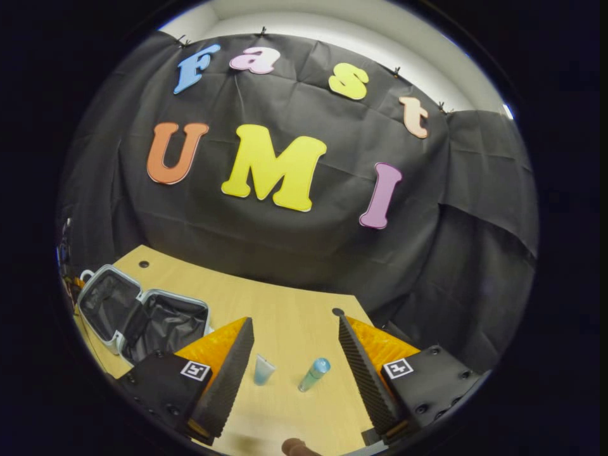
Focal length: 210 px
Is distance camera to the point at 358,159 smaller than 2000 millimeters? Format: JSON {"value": true}
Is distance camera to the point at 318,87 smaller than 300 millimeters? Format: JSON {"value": false}
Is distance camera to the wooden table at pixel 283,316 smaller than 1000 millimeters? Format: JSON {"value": true}
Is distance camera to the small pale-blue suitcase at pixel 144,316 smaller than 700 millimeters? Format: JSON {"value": true}
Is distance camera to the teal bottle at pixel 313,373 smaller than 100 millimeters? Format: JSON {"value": false}
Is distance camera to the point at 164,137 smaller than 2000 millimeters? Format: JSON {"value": true}
